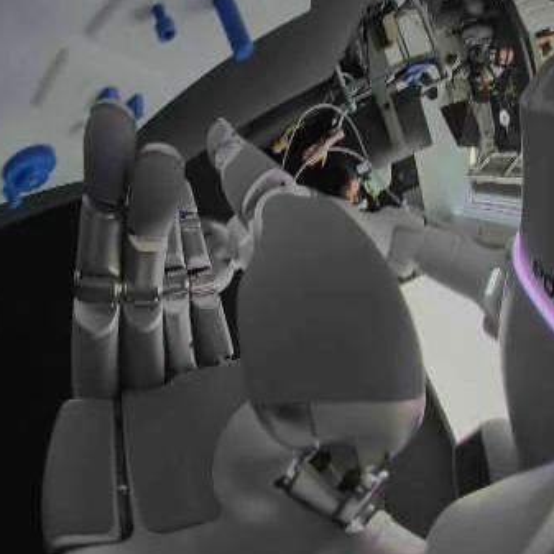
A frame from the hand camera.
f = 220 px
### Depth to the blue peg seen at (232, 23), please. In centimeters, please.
Roughly 10.7 centimeters.

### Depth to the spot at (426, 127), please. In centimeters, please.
Roughly 97.7 centimeters.

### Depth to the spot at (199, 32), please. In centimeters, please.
Roughly 13.3 centimeters.

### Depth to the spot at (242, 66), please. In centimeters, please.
Roughly 24.3 centimeters.

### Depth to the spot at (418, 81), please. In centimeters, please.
Roughly 106.5 centimeters.

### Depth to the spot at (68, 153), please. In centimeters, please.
Roughly 16.3 centimeters.

